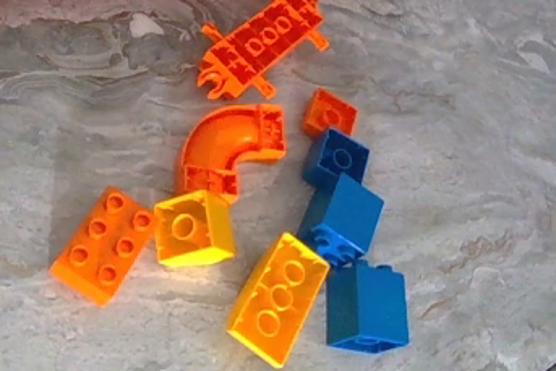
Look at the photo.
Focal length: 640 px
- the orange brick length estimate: 5 cm
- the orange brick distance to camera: 30 cm
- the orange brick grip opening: 3 cm
